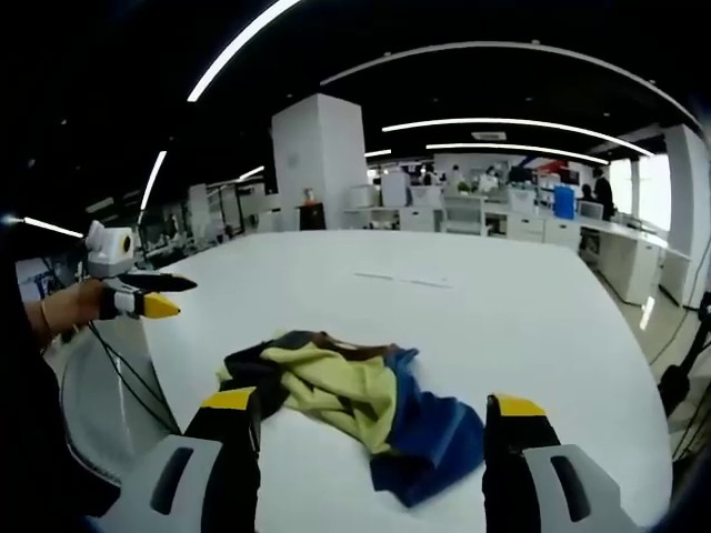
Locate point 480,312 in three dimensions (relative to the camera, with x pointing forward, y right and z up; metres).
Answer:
(0.422, 0.220, -0.053)

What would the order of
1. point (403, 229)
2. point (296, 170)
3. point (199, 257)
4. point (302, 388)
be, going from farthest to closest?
point (296, 170) > point (403, 229) > point (199, 257) > point (302, 388)

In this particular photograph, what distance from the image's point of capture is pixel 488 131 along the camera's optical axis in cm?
465.5

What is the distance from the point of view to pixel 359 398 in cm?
23.4

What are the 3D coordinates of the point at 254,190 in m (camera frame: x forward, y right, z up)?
(5.413, -3.018, 2.550)

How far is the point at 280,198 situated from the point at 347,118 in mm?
1616

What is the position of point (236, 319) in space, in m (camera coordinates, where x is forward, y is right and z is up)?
(0.493, -0.312, -0.080)

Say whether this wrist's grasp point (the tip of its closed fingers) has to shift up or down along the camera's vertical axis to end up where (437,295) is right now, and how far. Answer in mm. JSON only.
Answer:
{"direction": "up", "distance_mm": 32}

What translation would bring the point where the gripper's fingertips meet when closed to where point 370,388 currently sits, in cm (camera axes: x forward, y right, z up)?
(9.2, -0.9, -4.7)

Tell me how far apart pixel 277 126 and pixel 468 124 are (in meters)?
4.544

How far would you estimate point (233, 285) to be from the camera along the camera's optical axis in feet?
2.330

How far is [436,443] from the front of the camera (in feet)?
0.520

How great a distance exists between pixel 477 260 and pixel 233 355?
70.3 cm

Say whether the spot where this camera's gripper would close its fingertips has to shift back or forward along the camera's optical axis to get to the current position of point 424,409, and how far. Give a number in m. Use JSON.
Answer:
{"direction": "forward", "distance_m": 0.082}

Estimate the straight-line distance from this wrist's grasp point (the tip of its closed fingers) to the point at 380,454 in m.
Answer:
0.128

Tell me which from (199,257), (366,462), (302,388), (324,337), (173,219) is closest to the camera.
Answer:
(366,462)

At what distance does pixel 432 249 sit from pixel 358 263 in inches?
11.48

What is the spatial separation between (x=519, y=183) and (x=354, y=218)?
4.264 m

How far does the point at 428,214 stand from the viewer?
2358 mm

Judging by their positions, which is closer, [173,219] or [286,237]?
[286,237]

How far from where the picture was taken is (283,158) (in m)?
2.983

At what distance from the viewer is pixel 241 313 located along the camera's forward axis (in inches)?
20.39

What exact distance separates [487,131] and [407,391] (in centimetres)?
688.0

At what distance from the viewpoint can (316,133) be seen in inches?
102.07

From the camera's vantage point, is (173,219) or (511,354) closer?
(511,354)

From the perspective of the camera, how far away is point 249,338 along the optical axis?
0.420 metres

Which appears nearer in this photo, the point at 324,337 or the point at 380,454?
the point at 380,454
